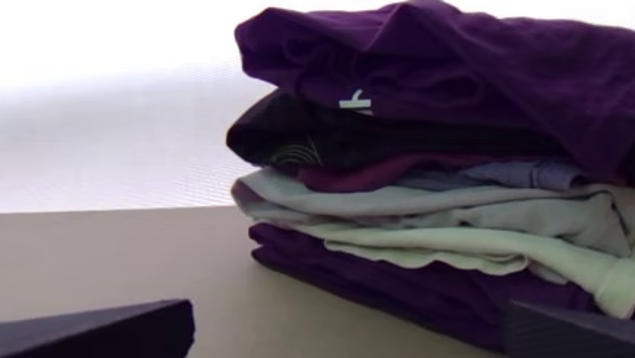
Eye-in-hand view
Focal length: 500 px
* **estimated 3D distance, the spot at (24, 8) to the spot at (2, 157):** 227 mm
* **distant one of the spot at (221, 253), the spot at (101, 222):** The spot at (101, 222)
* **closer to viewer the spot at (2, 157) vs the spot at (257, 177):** The spot at (257, 177)
